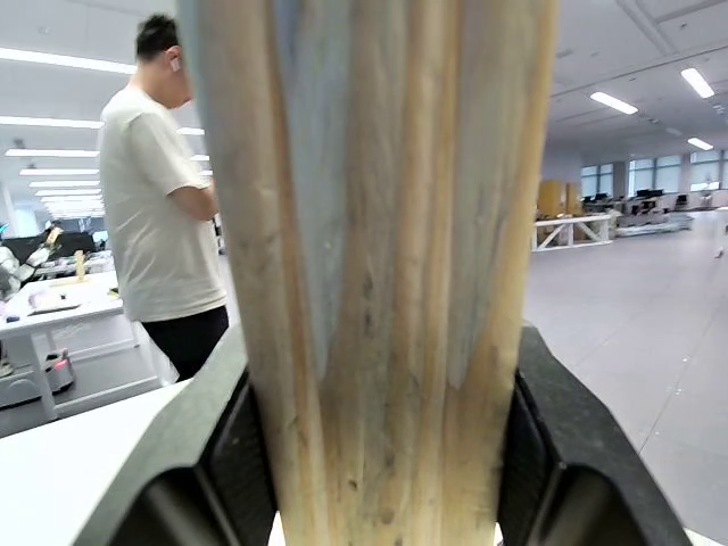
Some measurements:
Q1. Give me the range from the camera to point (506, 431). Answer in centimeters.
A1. ~6.3 cm

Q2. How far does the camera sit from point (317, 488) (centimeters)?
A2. ~6.8 cm

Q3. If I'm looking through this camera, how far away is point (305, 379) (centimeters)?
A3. ~6.1 cm

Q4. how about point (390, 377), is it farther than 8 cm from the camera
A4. no

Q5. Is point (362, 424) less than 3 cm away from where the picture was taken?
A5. no

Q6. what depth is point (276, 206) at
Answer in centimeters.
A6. ~5.5 cm

